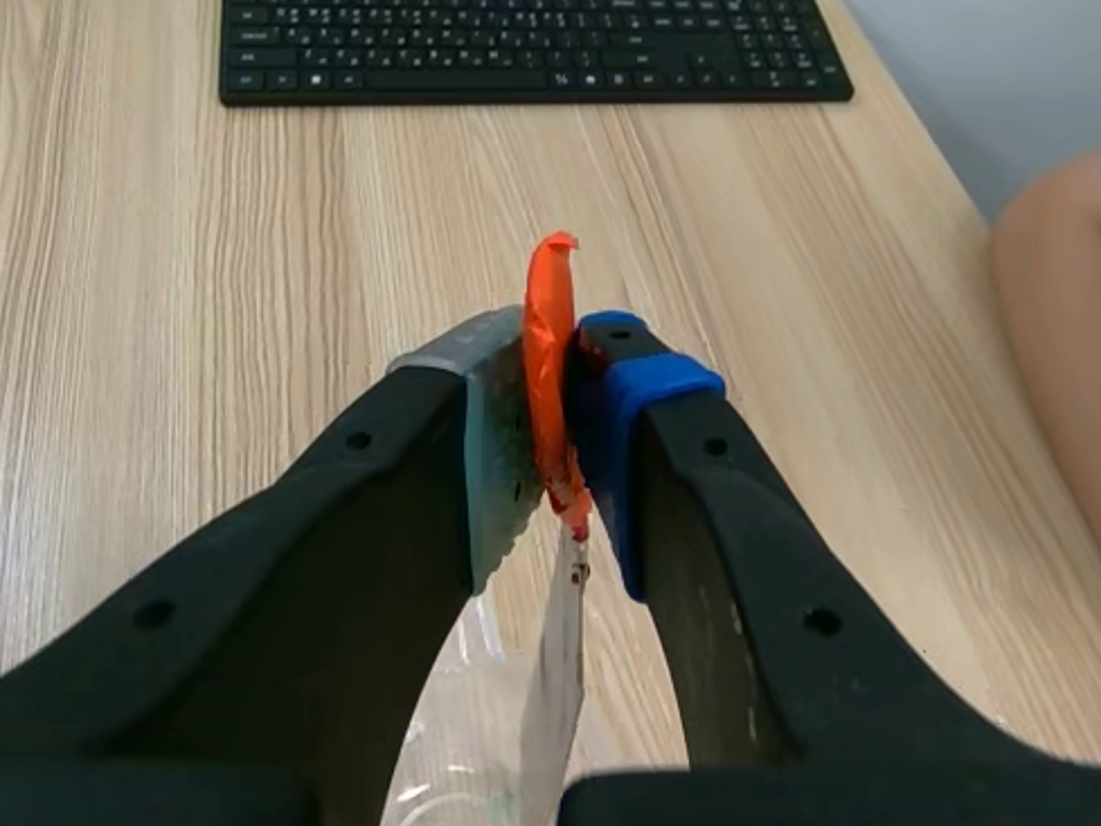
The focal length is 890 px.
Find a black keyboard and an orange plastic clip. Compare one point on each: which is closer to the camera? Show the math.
Black keyboard: pixel (323, 37), depth ≈ 54.6 cm
Orange plastic clip: pixel (548, 334), depth ≈ 11.6 cm
Depths: 11.6 < 54.6
Closer to the camera: orange plastic clip
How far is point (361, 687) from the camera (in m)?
0.084
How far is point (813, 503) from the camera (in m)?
0.431
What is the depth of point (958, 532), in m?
0.436
